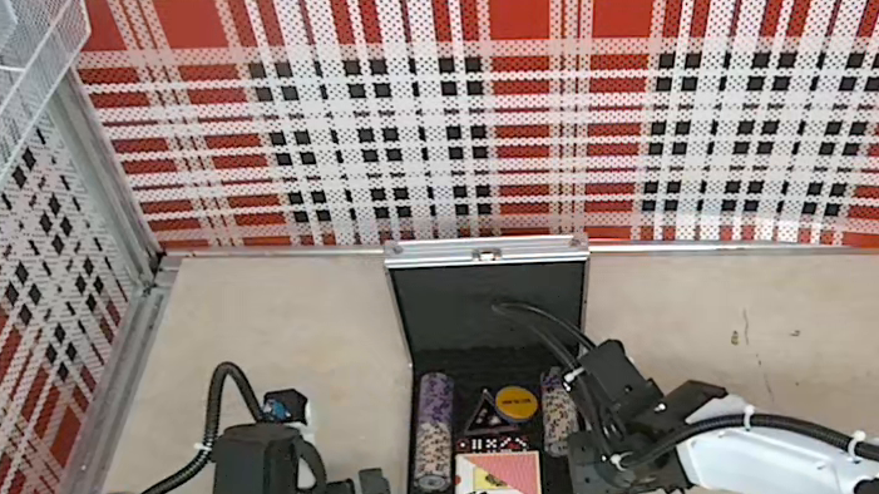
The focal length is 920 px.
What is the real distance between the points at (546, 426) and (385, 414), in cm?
19.0
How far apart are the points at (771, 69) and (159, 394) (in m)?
0.828
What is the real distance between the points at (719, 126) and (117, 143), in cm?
74.4
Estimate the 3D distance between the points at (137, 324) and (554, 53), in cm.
64.9
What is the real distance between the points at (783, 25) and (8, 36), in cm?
80.9
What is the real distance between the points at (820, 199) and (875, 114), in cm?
14.5
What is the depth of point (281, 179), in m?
1.188
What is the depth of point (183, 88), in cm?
107.2
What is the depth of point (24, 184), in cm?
100.4
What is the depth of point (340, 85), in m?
1.083
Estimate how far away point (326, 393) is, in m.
1.096
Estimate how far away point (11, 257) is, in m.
0.974
